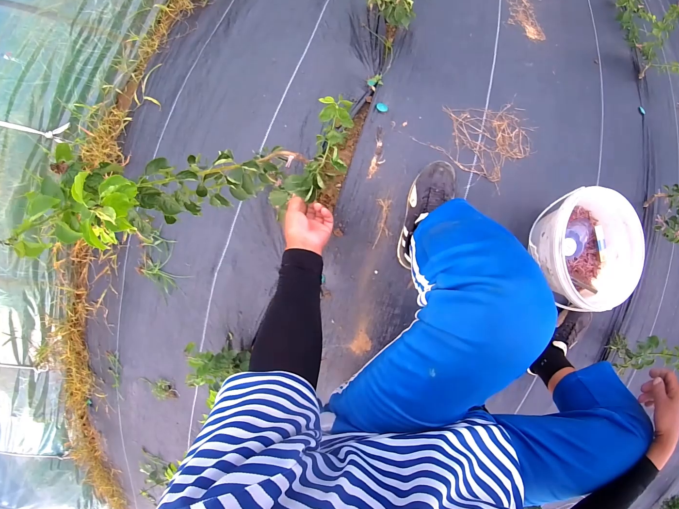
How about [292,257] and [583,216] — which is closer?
[292,257]

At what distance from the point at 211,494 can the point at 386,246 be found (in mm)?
630

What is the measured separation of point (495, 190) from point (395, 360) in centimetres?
54.5

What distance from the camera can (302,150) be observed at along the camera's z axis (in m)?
0.700

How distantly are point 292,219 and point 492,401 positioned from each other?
67.7cm

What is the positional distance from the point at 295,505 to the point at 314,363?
0.804 feet

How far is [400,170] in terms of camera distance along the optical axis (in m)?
0.688

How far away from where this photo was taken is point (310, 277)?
0.447 m

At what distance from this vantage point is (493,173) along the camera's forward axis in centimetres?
65.2

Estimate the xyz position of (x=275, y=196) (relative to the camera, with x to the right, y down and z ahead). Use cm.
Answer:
(-12.7, -11.6, 58.1)

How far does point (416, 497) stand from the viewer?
0.181 metres

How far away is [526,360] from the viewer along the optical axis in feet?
0.780

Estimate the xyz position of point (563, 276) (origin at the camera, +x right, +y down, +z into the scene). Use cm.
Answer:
(41.6, 4.4, 44.0)

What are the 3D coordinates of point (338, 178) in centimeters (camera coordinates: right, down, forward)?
(-0.2, -18.8, 71.9)

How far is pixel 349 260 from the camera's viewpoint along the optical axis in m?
0.730

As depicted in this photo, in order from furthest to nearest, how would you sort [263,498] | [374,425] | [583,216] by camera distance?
1. [583,216]
2. [374,425]
3. [263,498]

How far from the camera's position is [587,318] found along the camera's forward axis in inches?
21.21

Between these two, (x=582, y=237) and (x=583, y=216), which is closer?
(x=582, y=237)

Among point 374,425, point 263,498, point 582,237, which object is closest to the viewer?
point 263,498

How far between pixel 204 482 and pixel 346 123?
47.7 centimetres

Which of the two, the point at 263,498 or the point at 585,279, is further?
the point at 585,279

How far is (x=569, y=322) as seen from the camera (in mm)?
557

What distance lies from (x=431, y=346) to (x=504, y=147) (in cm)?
62.1
